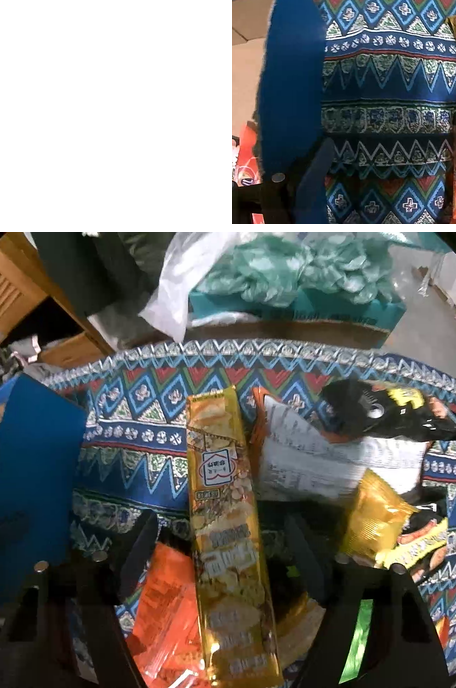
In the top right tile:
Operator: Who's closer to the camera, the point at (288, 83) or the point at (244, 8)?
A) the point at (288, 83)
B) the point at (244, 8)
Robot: A
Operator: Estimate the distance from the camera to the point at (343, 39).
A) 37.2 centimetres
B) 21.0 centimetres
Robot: B
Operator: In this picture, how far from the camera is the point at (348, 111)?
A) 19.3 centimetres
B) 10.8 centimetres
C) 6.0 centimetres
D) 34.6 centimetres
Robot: A
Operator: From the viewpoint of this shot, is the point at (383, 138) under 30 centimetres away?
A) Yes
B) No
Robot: A
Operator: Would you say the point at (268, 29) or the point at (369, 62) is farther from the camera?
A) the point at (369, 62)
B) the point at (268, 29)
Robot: A
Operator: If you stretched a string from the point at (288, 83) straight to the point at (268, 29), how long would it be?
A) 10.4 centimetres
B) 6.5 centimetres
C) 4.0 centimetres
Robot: C
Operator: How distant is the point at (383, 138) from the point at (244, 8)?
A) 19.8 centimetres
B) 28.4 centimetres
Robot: A
